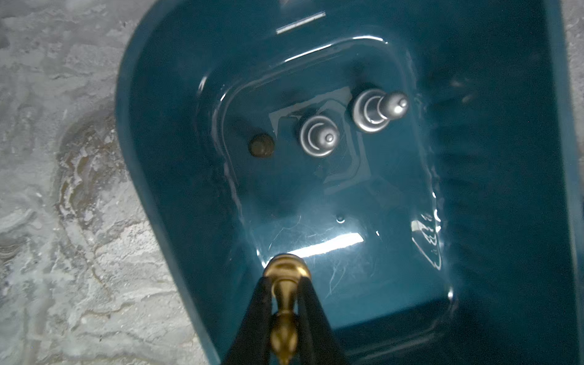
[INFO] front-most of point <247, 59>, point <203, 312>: point <203, 312>
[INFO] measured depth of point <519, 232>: 4.0 in
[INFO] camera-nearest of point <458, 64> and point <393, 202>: point <458, 64>
